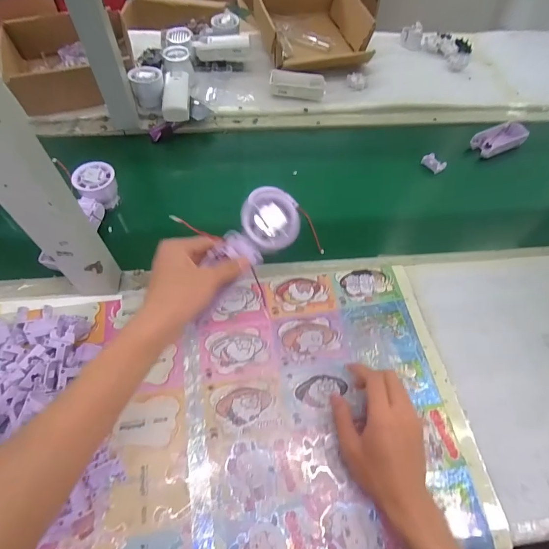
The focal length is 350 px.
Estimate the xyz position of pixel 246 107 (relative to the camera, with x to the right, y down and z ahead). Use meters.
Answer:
(-0.054, -0.318, 0.678)

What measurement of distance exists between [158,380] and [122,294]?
12.5cm

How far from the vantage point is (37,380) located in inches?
14.70

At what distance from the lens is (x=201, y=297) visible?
344 mm

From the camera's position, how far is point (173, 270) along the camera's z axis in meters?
0.340

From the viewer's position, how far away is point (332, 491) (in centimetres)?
36.7

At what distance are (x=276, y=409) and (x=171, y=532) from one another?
0.499ft

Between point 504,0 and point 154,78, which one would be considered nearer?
point 154,78

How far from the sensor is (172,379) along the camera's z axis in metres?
0.412

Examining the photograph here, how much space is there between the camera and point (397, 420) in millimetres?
356

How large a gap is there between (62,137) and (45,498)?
578mm

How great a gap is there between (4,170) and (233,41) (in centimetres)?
59.2

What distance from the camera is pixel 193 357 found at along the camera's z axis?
42.5 centimetres

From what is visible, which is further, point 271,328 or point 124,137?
point 124,137

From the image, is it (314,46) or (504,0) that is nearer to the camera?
(314,46)

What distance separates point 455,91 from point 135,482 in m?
0.938

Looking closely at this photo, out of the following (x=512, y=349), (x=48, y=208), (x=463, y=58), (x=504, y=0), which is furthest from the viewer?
(x=504, y=0)

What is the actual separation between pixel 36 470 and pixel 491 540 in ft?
1.366

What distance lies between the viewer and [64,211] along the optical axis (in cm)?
33.5

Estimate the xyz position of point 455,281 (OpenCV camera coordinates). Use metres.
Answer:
(0.252, 0.009, 0.493)

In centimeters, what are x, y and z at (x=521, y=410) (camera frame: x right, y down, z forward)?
(29.4, 16.1, 42.2)

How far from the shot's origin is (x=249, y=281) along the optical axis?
48.1 centimetres

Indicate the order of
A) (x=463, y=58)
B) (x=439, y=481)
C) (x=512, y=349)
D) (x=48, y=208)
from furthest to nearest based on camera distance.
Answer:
(x=463, y=58) > (x=512, y=349) > (x=439, y=481) > (x=48, y=208)
